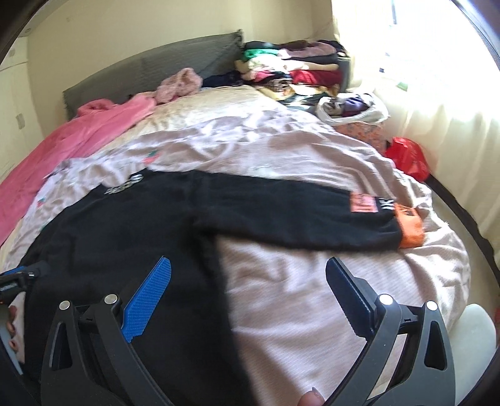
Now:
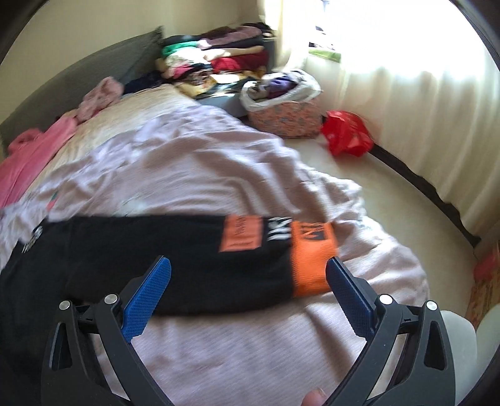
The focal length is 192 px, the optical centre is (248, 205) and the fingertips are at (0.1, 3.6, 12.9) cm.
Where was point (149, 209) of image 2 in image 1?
[284, 176]
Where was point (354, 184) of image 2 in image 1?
[427, 187]
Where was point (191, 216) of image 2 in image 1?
[324, 186]
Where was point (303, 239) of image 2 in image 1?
[401, 213]
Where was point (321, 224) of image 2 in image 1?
[409, 207]
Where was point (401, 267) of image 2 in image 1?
[455, 246]
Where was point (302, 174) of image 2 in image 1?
[397, 174]
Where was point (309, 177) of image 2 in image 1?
[401, 176]
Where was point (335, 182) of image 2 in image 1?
[416, 183]
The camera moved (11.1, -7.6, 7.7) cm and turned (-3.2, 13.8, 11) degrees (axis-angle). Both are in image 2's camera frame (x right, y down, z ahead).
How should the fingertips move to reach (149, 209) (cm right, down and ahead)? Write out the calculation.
Match in image 1: (284, 176)
Lens distortion: too large to triangulate
Depth by eye ~ 24.5 cm
Right of the camera ~ -14.0 cm
Down from the camera ~ 0.6 cm
Offset = (right, down, depth) - fingertips = (-14.0, 0.6, 24.5) - (0.1, 3.6, 12.9) = (-14.1, -3.0, 11.6) cm
Between the fingers? no
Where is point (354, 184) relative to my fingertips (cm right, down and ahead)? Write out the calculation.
Match in image 1: (427, 187)
Lens distortion: too large to triangulate
Depth by eye ~ 22.8 cm
Right of the camera ~ 14.1 cm
Down from the camera ~ -2.8 cm
Offset = (right, down, depth) - fingertips = (14.1, -2.8, 22.8) - (0.1, 3.6, 12.9) = (14.0, -6.4, 9.9) cm
Between the fingers? no
